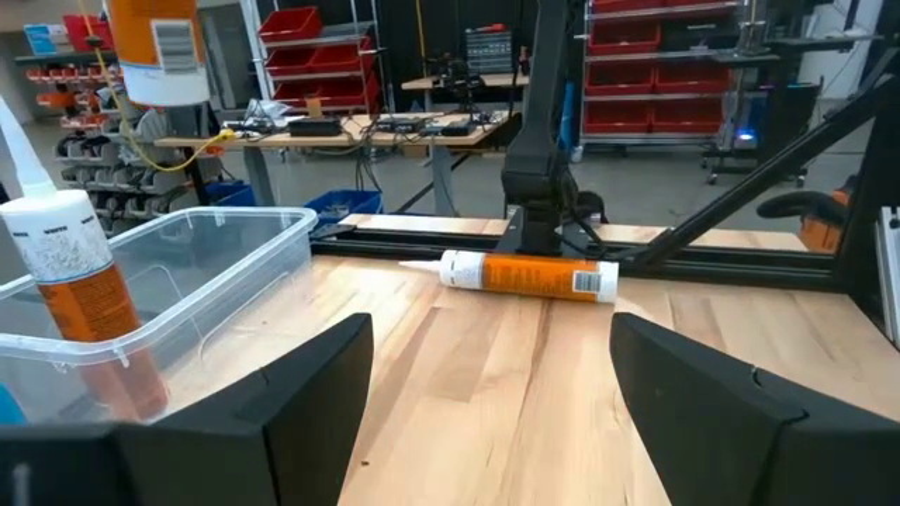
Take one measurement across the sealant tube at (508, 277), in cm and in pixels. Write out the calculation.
True span ≈ 4.5 cm
Edges: (507, 293), (510, 257)
Apparent span = √((510 − 507)² + (293 − 257)²) = 36 px
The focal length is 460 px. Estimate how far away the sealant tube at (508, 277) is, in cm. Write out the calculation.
Distance = focal length × true span / apparent span = 460 × 4.5 / 36 = 57.5 cm
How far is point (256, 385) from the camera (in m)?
0.068
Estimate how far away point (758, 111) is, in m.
3.563
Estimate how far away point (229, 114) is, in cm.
262.7
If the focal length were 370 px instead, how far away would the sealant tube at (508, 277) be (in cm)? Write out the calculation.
Distance = focal length × true span / apparent span = 370 × 4.5 / 36 = 46.2 cm
